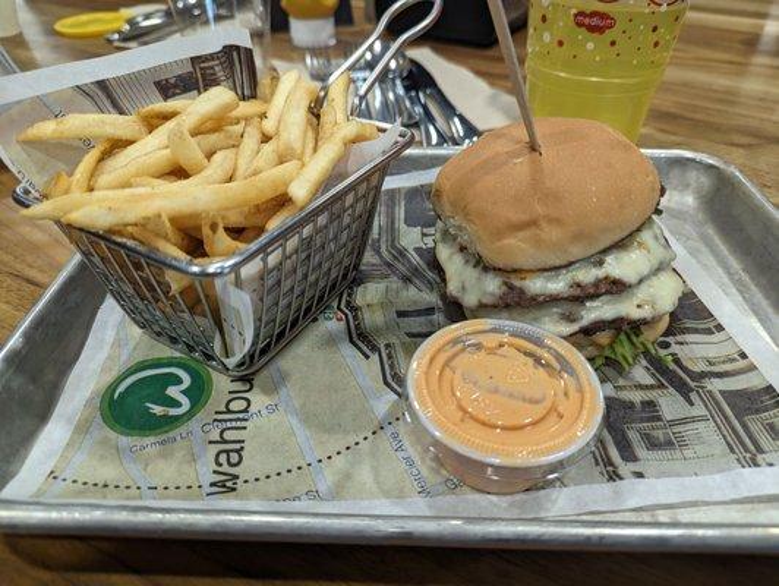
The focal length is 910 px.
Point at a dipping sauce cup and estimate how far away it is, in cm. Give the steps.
Position in the image: (504, 403)
Opposite edges: (407, 374), (599, 431)
Size in pixels = sqrt((599 - 407)^2 + (431 - 374)^2) = 200 px
Real size: about 7.6 cm
Depth = focal length * real size / size in pixels = 910 * 7.6 / 200 = 34.6 cm
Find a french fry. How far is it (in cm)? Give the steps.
Position in the image: (182, 199)
Opposite edges: (30, 208), (299, 170)
Size in pixels = sqrt((299 - 30)^2 + (208 - 170)^2) = 272 px
Real size: about 10.2 cm
Depth = focal length * real size / size in pixels = 910 * 10.2 / 272 = 34.1 cm
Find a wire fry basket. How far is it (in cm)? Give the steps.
Position in the image: (248, 279)
Opposite edges: (122, 308), (368, 238)
Size in pixels = sqrt((368 - 122)^2 + (308 - 238)^2) = 256 px
Real size: about 10.7 cm
Depth = focal length * real size / size in pixels = 910 * 10.7 / 256 = 38.0 cm
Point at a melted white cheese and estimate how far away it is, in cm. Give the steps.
Position in the image: (552, 280)
Opposite edges: (447, 280), (672, 257)
Size in pixels = sqrt((672 - 447)^2 + (280 - 257)^2) = 226 px
Real size: about 10.0 cm
Depth = focal length * real size / size in pixels = 910 * 10.0 / 226 = 40.3 cm
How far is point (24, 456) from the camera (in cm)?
35.2
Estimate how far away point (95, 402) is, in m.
0.377
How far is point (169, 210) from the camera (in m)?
0.336
